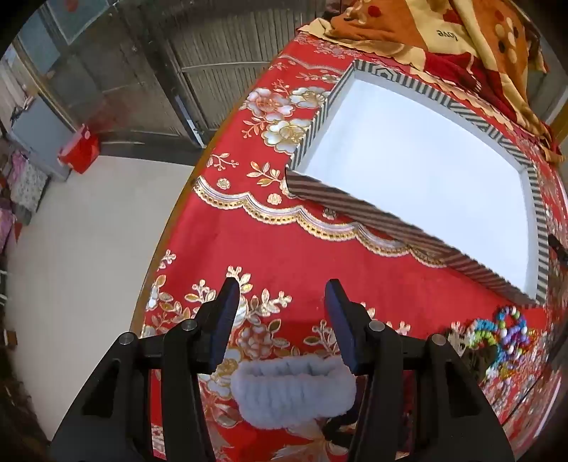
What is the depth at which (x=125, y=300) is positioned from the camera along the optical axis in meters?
0.990

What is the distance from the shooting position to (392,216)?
13.9cm

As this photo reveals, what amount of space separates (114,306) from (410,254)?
4.734 ft

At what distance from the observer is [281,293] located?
16.5cm

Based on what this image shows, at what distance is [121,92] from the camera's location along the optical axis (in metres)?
0.816

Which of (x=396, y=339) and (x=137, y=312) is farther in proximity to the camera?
(x=137, y=312)

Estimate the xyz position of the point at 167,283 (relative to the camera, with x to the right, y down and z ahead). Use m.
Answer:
(-0.097, 0.044, 0.164)

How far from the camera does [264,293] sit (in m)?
0.166

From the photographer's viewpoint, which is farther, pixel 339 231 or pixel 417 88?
pixel 417 88

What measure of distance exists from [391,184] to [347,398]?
181 millimetres

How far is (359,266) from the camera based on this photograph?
16.7cm

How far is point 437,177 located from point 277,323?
8.44 inches

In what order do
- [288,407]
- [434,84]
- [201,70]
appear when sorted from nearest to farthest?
[288,407], [434,84], [201,70]

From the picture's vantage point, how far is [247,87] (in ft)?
2.599

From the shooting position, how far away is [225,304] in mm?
94

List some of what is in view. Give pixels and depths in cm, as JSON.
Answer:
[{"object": "fluffy grey-blue scrunchie", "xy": [292, 389], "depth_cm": 10.8}]

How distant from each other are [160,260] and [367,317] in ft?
0.543

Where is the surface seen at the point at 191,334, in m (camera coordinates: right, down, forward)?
(-0.034, 0.039, 0.071)
